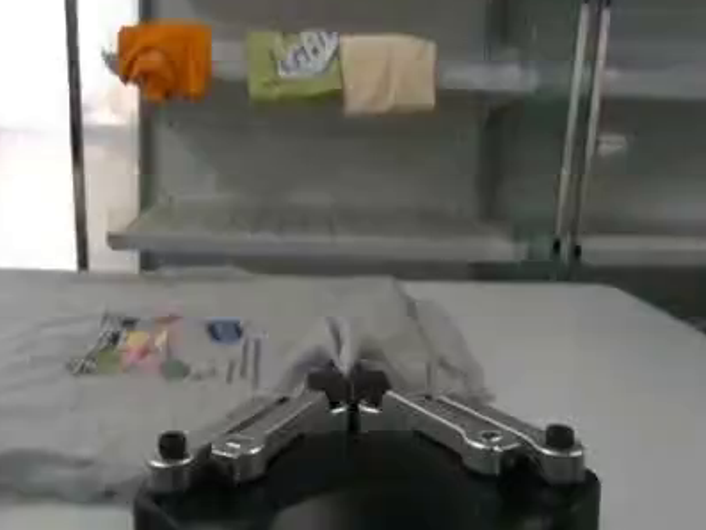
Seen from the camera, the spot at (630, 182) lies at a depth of 167.0 centimeters.
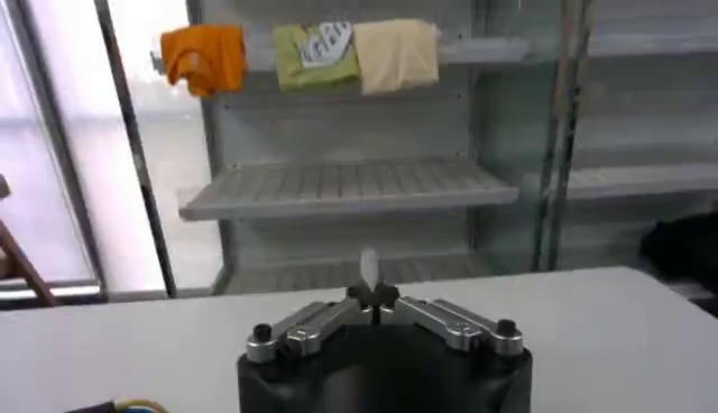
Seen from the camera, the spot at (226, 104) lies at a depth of 124.6 centimeters.
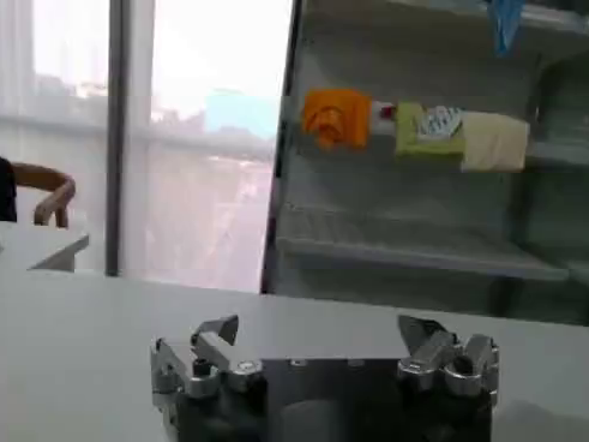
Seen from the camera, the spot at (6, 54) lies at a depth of 164.1 centimeters.
